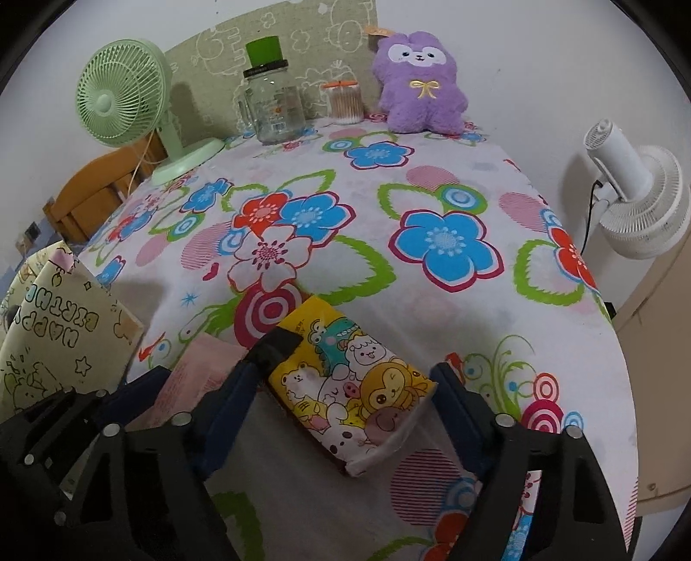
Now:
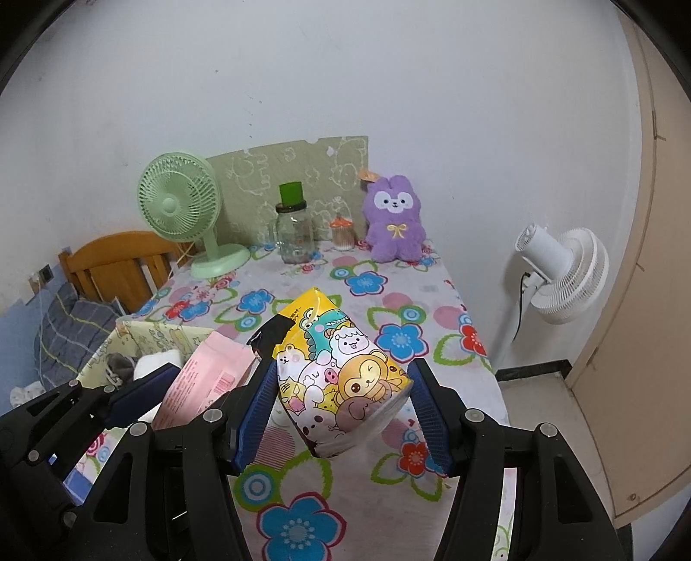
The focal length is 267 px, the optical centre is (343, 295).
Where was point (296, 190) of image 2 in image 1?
[271, 47]
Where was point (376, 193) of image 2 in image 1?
[391, 46]
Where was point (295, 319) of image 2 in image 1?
moved
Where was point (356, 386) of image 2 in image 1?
moved
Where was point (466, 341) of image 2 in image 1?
[564, 256]
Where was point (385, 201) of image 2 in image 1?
[405, 54]
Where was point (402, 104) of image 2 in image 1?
out of view
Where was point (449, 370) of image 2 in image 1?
[547, 313]
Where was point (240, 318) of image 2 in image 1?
[178, 222]
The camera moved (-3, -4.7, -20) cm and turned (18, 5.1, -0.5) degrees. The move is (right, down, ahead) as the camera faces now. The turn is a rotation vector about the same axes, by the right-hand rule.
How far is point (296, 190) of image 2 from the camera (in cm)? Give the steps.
Same point in image 1: (271, 47)
Lens distortion: too large to triangulate
Depth: about 53.8 cm
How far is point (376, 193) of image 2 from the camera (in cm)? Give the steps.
Same point in image 1: (391, 46)
Lens distortion: too large to triangulate
Depth: about 59.1 cm
